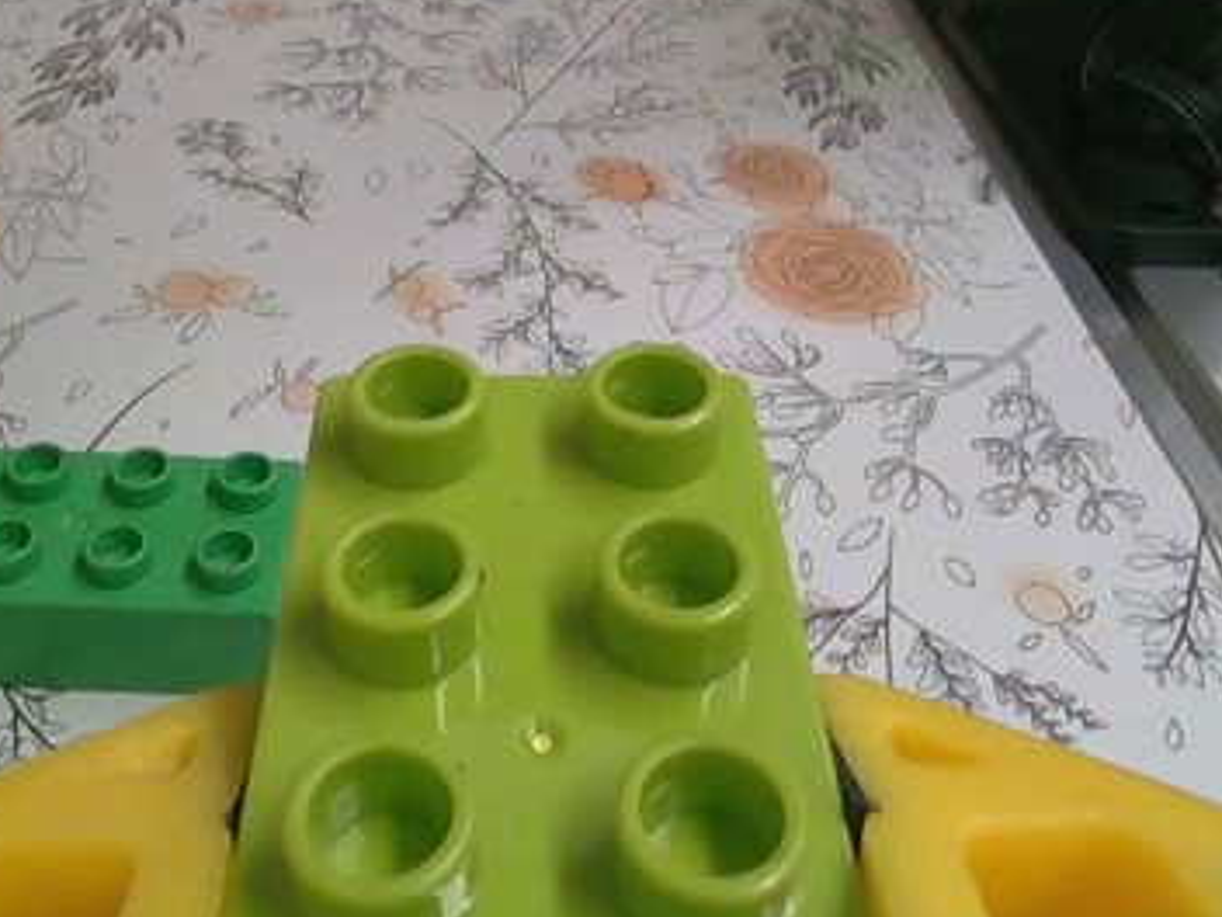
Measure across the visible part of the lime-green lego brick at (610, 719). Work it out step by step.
Real span ≈ 3.1 cm
Edge pixels: (262, 719), (817, 719)
Span in pixels = 817 - 262 = 555 px
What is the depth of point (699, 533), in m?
0.082
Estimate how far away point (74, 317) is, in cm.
27.3
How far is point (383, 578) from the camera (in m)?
0.083
